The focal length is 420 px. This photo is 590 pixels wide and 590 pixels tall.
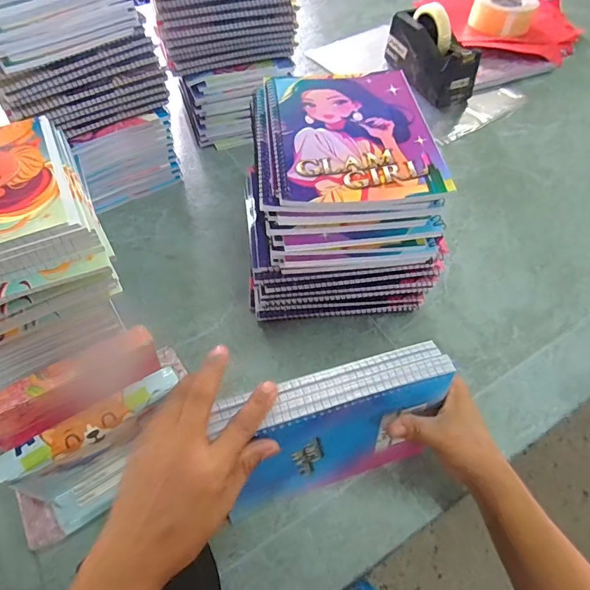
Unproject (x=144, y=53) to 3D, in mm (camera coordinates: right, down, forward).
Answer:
(-199, -320, 534)

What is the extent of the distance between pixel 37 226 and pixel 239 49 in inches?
19.07

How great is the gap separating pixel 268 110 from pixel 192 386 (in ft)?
0.952

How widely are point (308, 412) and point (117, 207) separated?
0.472m

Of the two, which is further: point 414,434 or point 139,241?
point 139,241

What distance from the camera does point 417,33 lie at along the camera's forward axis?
79.6 cm

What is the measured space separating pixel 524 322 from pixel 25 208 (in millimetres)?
549

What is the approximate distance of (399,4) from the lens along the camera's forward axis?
1.092 meters

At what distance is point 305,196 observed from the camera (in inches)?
13.85

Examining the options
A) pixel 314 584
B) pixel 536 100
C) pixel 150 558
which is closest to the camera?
pixel 150 558

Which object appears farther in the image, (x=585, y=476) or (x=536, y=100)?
(x=585, y=476)

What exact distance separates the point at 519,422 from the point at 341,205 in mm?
311

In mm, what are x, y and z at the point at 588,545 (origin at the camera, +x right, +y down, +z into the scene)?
(842, 717, 1303)

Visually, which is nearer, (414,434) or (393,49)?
(414,434)

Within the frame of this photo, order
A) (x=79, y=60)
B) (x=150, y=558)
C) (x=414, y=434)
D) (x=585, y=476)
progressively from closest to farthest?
(x=150, y=558) < (x=414, y=434) < (x=79, y=60) < (x=585, y=476)

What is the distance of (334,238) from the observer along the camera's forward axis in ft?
1.276

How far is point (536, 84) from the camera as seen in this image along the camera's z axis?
2.856ft

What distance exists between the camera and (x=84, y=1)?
1.399 feet

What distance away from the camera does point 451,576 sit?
1.152 m

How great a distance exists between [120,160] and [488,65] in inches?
29.90

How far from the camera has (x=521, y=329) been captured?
53.5 centimetres

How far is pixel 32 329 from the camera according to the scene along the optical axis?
1.242 ft

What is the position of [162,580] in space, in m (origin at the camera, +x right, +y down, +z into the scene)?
(-0.079, 0.168, 0.252)
